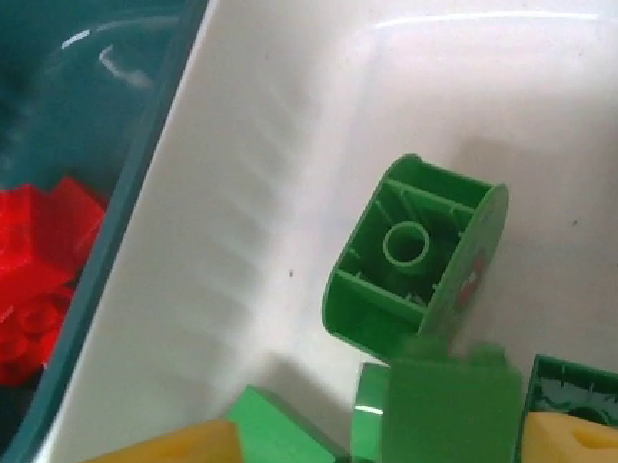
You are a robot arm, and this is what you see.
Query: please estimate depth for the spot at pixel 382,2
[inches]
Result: 8.7 inches
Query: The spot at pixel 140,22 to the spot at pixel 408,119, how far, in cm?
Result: 15.3 centimetres
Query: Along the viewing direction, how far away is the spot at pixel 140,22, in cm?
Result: 29.0 centimetres
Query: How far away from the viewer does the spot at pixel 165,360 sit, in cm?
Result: 18.0 centimetres
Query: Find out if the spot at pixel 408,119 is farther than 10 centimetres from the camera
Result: Yes
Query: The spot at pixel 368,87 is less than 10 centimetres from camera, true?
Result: No
